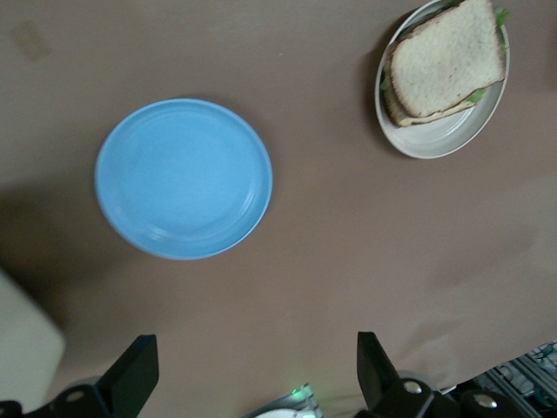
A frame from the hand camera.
**please estimate depth for the spot at 466,279
Measure in centimeters.**
63.7 centimetres

**How far back from the lens is the spot at 136,55? Measure in centimeters.**
35.1 centimetres

**I want the one farther from the camera, the spot at 34,229 or the spot at 139,350.**
the spot at 34,229

